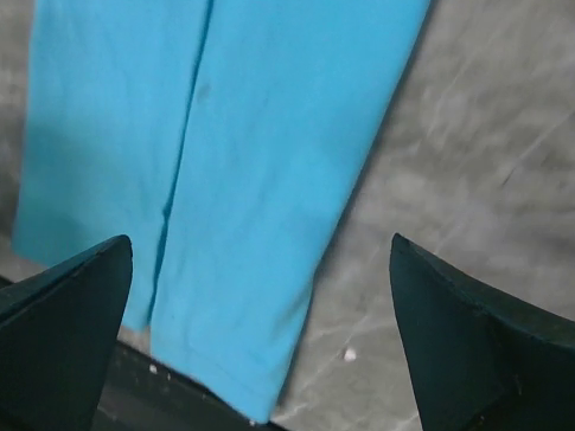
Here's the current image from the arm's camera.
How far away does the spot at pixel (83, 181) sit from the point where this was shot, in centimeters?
29.2 cm, roughly.

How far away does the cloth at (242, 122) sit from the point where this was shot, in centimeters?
23.3 cm, roughly.

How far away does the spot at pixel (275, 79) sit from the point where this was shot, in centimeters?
21.9 cm, roughly.

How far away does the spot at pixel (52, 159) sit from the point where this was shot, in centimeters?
29.4 cm, roughly.

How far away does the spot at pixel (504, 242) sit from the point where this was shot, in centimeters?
20.3 cm, roughly.

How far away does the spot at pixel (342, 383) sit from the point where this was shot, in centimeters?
26.4 cm, roughly.

